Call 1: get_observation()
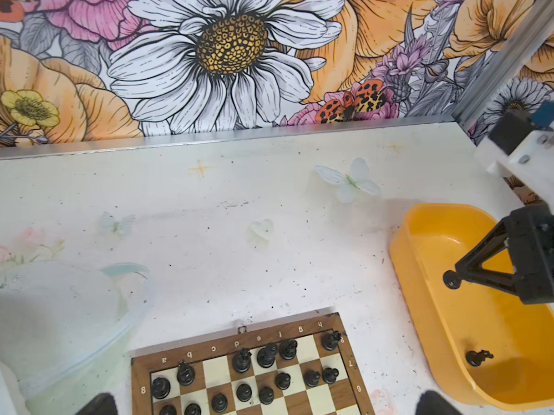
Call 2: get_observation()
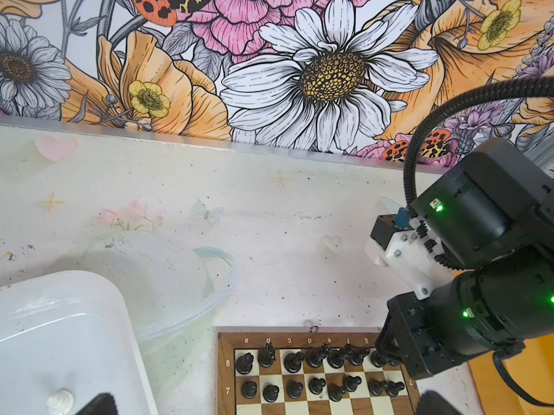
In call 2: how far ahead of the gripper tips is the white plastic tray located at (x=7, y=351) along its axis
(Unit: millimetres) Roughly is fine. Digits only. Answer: 156
